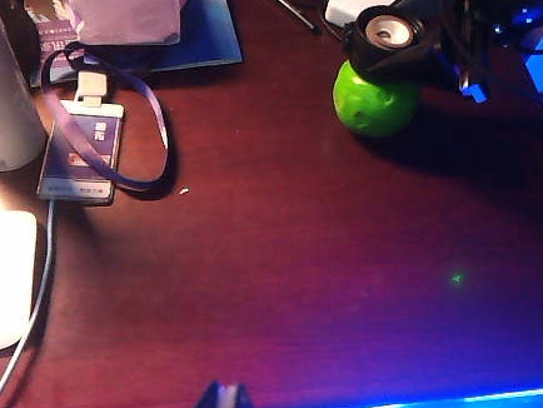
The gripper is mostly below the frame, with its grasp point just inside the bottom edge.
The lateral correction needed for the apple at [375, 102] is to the right.
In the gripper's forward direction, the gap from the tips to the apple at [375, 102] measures 16 inches.
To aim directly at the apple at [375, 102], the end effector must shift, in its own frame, down.
